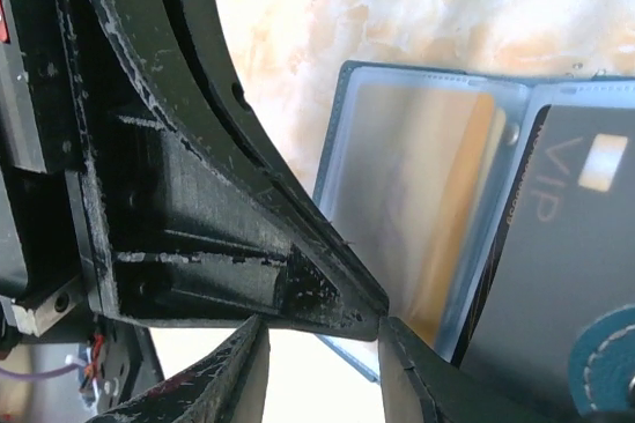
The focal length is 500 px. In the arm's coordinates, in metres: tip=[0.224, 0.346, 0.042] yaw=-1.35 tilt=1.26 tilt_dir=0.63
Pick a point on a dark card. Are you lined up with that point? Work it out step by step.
Dark card: at (629, 178)
Where the gripper would land if it went straight down: (334, 327)
Error right in the picture ≈ 0.082 m
Error up in the picture ≈ 0.027 m
Picture right, in the arm's axes = (cos(yaw), sin(yaw)) = (cos(-1.35), sin(-1.35)) = (0.219, -0.976)
Picture up, in the arm's axes = (-sin(yaw), cos(yaw)) = (0.976, 0.219)
Move = error right · picture right + error up · picture up = 0.082 · (0.219, -0.976) + 0.027 · (0.976, 0.219) = (0.044, -0.074) m
Target = tip + move = (0.224, 0.346) + (0.044, -0.074) = (0.268, 0.272) m
Length of the move = √(0.044² + (-0.074)²) = 0.086 m
Lined up (within 0.02 m)? 0.086 ≥ 0.02, so no
